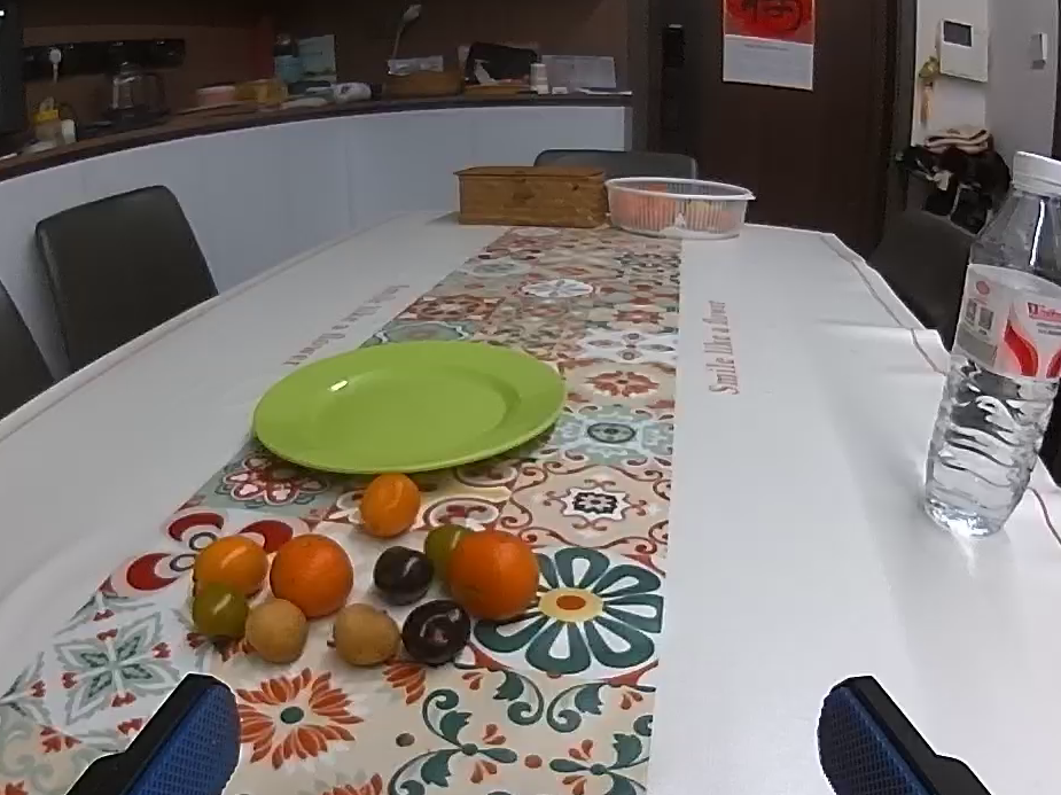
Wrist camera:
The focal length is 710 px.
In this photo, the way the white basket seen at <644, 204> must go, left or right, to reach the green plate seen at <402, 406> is left.
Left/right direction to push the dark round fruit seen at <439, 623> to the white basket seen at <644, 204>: right.
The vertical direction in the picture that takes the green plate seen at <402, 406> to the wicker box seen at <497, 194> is up.
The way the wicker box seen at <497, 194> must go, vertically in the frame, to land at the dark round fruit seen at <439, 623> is down.
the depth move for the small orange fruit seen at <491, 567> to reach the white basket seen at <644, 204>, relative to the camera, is farther
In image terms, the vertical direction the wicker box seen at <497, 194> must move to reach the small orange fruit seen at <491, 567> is down.
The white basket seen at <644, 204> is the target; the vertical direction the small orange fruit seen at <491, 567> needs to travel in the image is up.
